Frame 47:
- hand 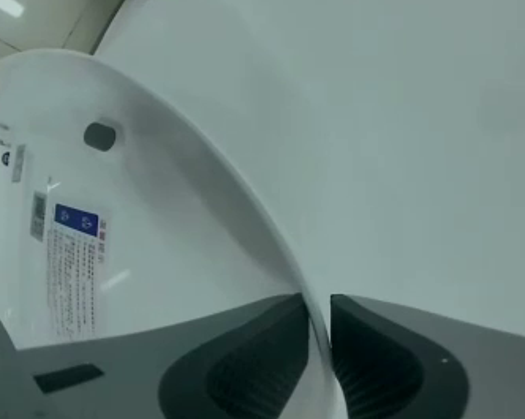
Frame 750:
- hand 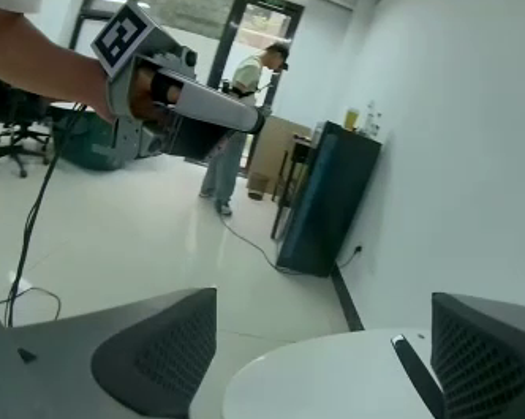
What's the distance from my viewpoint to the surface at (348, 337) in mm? 617 mm.
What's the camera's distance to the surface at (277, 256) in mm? 1705 mm.
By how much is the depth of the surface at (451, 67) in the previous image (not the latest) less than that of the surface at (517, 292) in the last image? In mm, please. 274 mm.
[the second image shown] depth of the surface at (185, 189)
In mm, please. 2602 mm.
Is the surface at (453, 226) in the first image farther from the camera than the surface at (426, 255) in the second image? No.
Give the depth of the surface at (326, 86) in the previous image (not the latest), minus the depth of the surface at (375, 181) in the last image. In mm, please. -1188 mm.
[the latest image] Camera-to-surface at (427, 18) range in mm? 1003 mm.
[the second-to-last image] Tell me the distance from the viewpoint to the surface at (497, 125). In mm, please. 107 mm.
